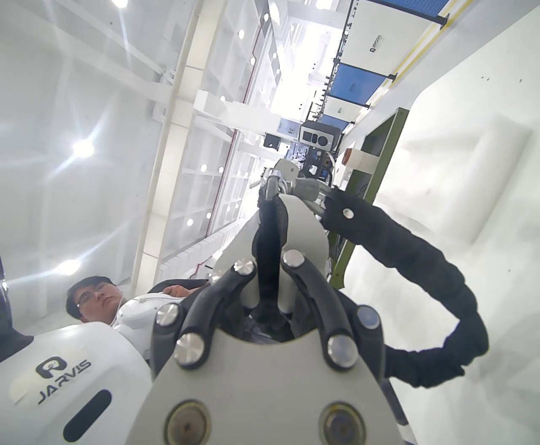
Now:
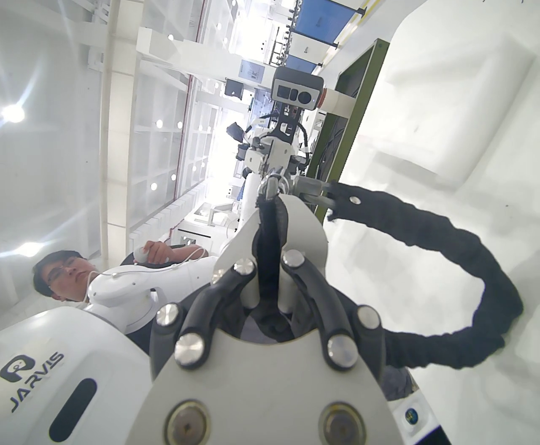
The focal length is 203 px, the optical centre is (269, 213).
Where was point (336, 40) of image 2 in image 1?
[367, 102]
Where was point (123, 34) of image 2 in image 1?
[184, 94]
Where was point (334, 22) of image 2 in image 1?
[366, 87]
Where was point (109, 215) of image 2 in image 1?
[146, 245]
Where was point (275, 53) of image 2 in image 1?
[311, 112]
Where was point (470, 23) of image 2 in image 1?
[475, 100]
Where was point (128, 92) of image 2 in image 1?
[182, 140]
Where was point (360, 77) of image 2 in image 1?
[383, 139]
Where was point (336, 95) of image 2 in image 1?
[361, 154]
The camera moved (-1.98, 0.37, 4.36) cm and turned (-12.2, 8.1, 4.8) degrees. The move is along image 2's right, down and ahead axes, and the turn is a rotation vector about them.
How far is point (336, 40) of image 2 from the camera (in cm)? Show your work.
Match in image 1: (367, 102)
Lens distortion: too large to triangulate
Depth ~ 336.4 cm
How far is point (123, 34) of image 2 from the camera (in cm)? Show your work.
Match in image 1: (184, 94)
Lens distortion: too large to triangulate
Depth ~ 309.0 cm
